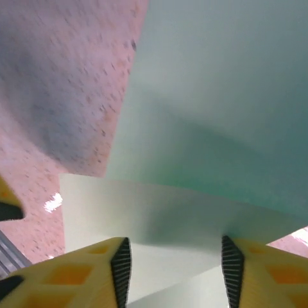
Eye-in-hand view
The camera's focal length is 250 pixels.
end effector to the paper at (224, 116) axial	2 inches.
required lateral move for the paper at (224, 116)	Right.
